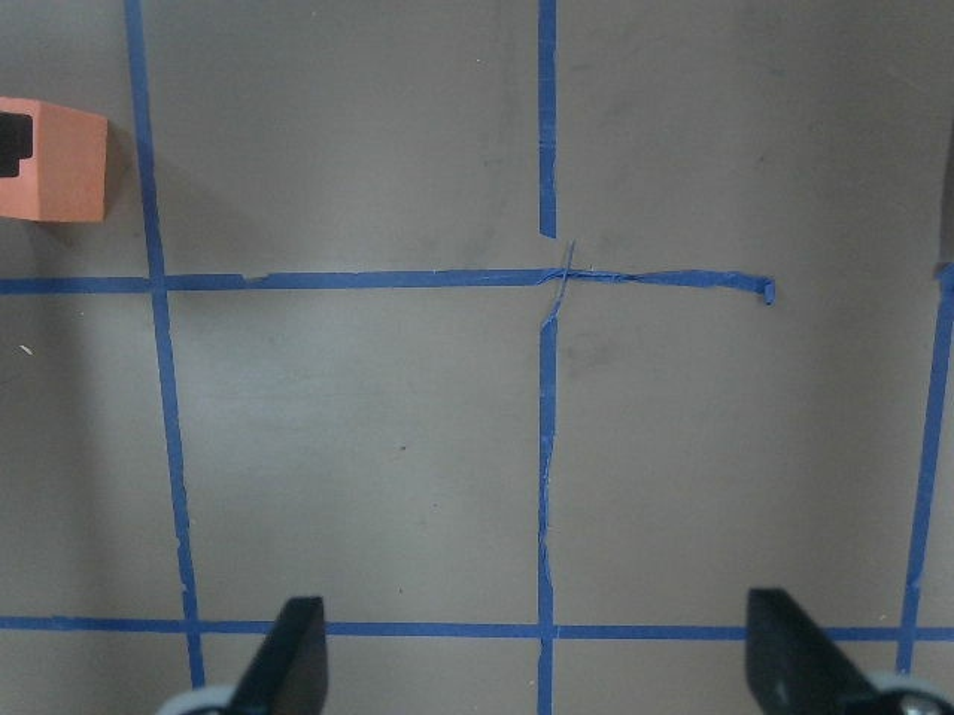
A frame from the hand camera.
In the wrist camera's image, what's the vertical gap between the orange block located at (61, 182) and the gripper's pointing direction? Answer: Shift 5.2 inches up to line up.
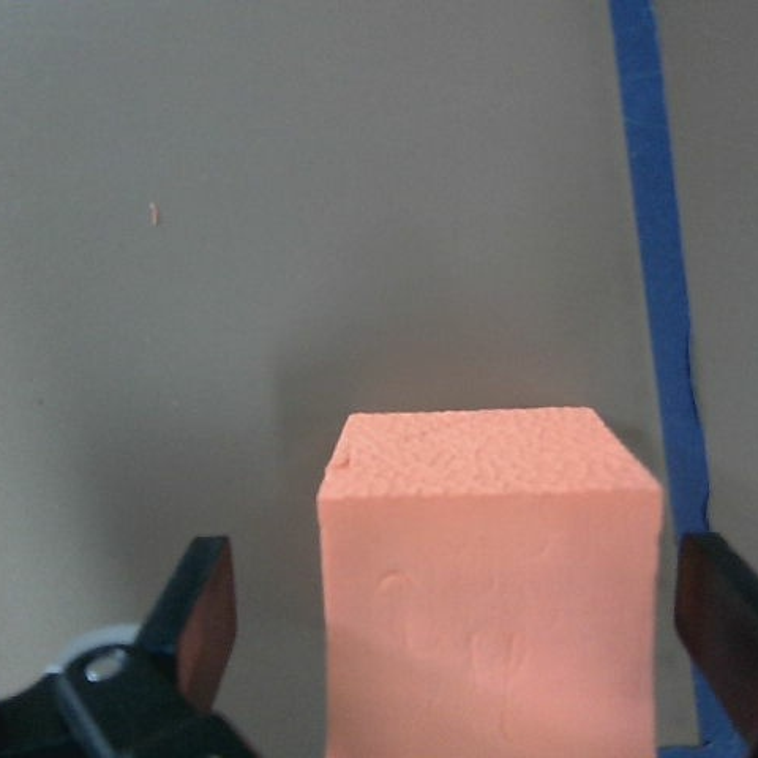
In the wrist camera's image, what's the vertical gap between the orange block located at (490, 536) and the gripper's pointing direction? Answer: Shift 0.7 inches up to line up.
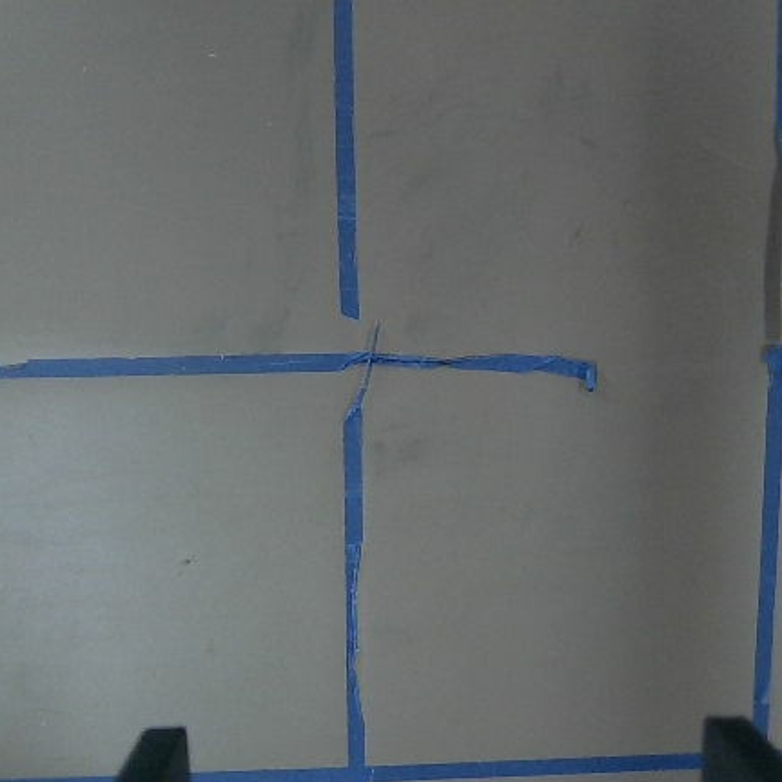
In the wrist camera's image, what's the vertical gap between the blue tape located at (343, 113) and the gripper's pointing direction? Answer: Shift 7.8 inches up to line up.
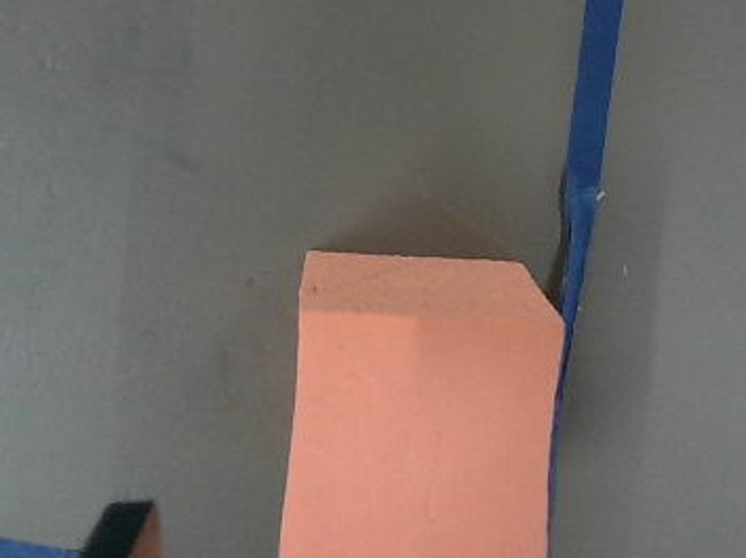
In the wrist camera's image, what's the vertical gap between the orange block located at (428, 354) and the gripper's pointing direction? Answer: Shift 0.5 inches up to line up.
